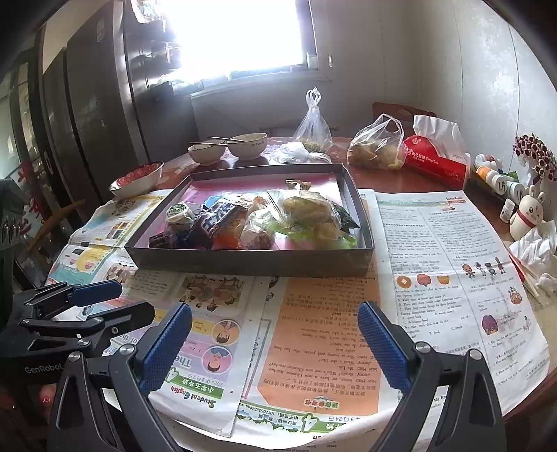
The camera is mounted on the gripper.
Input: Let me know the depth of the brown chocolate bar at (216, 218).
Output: Roughly 23.0cm
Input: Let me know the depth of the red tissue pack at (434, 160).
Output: Roughly 35.6cm
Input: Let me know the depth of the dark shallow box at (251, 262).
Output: Roughly 21.4cm
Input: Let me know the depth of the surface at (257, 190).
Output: Roughly 36.4cm
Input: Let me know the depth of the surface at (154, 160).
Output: Roughly 90.6cm
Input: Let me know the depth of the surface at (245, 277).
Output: Roughly 23.0cm
